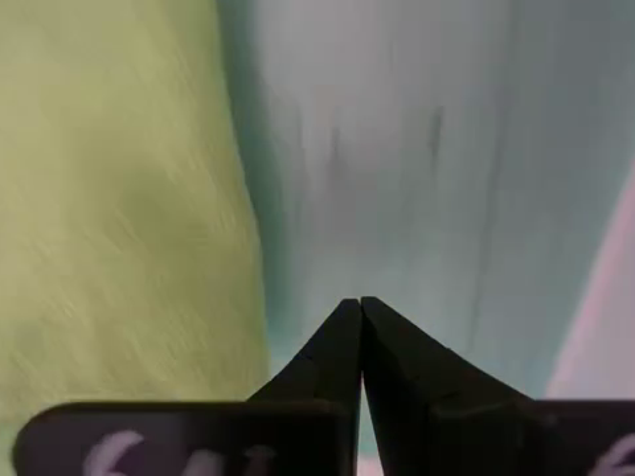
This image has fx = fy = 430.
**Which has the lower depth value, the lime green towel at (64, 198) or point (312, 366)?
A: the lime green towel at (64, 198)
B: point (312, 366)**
B

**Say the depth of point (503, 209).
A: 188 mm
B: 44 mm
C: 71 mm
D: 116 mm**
D

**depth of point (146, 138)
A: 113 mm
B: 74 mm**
A

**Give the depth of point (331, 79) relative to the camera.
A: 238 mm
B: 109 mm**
B

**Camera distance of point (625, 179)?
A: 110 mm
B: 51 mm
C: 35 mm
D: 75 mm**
A

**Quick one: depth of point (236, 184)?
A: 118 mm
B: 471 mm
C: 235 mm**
A

